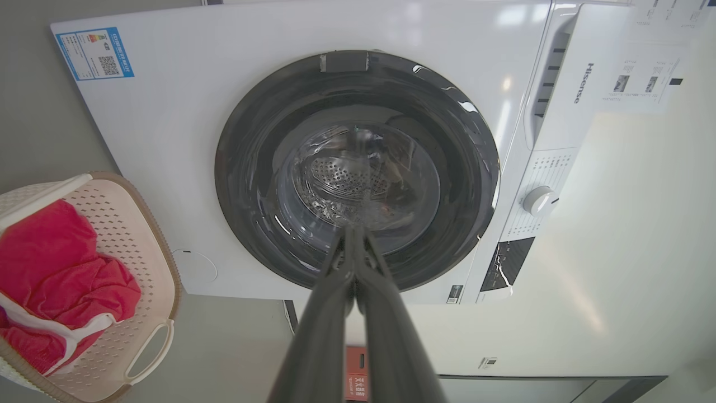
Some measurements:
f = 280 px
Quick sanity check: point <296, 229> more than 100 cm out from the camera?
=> no
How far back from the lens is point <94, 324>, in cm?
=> 36.7 cm
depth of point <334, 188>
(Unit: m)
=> 0.519 m
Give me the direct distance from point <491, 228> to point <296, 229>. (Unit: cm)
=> 37.6 cm
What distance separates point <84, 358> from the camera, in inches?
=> 15.3 in
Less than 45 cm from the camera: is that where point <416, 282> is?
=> no
